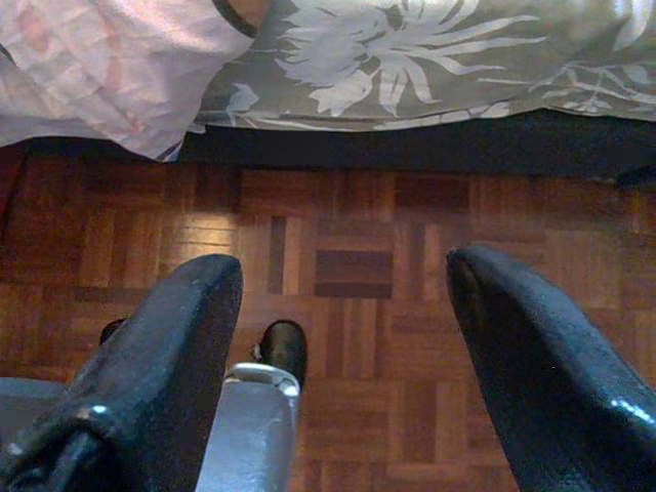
**I want the depth gap: how far behind the spot at (147, 320) is the spot at (5, 355)?
(a) 111.3 cm (b) 403.8 cm (c) 58.4 cm (d) 212.0 cm**
c

**I want the depth gap: how far behind the spot at (217, 263) is the spot at (48, 325)?
(a) 112.4 cm (b) 56.6 cm**
b

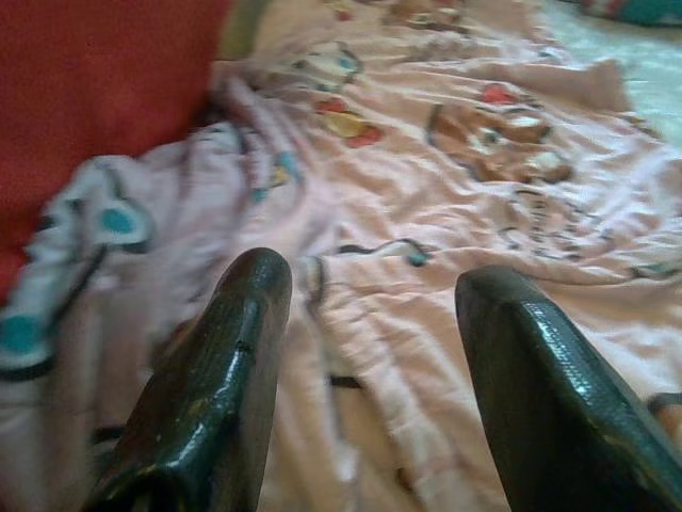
**I want the depth gap: how far behind the spot at (461, 243) is the spot at (601, 27)?
(a) 109.2 cm (b) 28.3 cm (c) 55.6 cm**
c

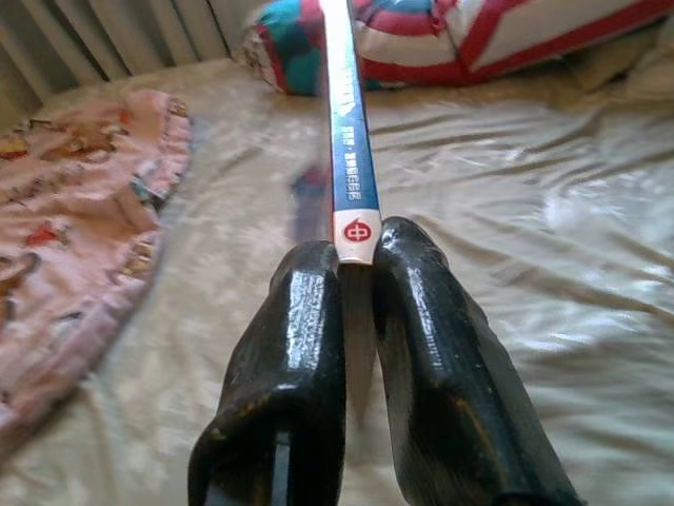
**I want the depth gap: how far behind the spot at (330, 318) is the spot at (500, 271)?
(a) 45.4 cm (b) 65.5 cm (c) 136.3 cm (d) 94.5 cm**
a

